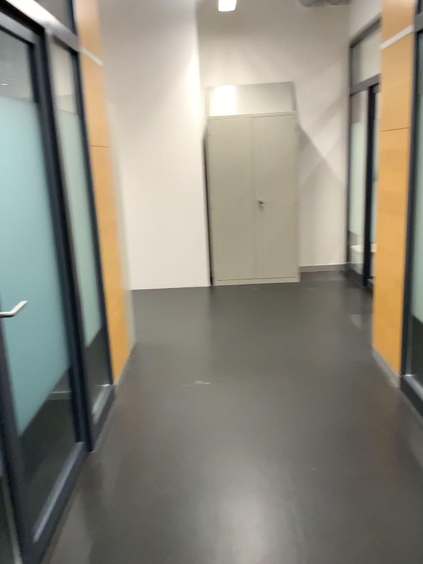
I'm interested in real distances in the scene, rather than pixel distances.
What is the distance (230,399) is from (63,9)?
2.42m

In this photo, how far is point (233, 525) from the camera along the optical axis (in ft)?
7.32

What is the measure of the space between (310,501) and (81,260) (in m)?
1.60

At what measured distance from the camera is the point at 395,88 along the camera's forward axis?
3.10 metres

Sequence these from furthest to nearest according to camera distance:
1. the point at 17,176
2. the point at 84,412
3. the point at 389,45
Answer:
1. the point at 389,45
2. the point at 84,412
3. the point at 17,176

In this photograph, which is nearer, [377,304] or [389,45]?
[389,45]

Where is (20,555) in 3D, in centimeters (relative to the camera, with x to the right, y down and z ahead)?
(-66, 94, 185)

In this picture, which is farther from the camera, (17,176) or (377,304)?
(377,304)

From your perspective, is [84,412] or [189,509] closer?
[189,509]

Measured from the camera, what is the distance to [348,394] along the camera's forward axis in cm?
339

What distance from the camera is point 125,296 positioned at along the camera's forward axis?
3892 mm

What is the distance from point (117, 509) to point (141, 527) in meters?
0.16

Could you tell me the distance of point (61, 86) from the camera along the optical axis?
2.98 m

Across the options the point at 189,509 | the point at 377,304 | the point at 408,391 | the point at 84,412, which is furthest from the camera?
the point at 377,304

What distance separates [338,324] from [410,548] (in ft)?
8.97

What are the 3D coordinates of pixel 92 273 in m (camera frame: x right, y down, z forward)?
(-0.64, -0.05, 2.91)

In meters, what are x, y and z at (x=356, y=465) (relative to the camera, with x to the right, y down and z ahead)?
(0.69, 0.88, 2.62)

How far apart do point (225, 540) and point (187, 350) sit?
215cm

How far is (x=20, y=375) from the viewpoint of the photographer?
2.12m

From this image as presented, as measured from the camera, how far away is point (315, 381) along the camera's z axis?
11.8 feet

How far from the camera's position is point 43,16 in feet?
7.04

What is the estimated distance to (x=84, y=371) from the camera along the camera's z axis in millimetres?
2753

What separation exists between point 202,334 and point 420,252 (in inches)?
76.6
